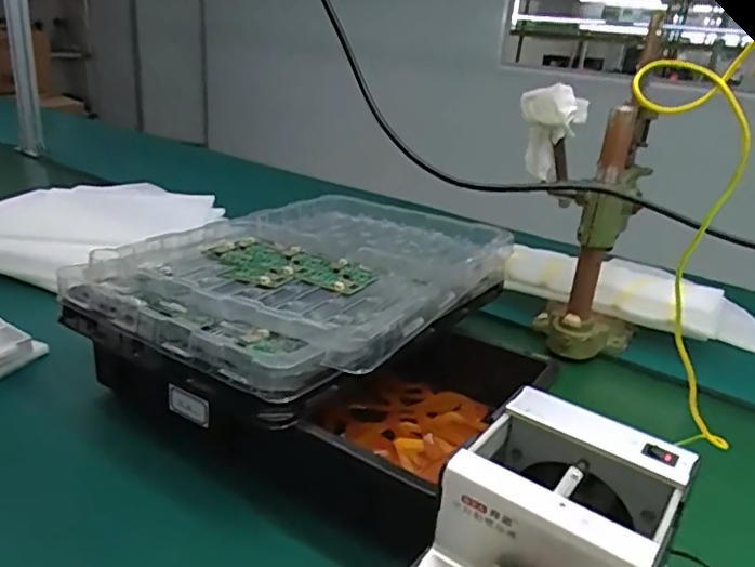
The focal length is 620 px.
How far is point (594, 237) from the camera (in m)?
0.756
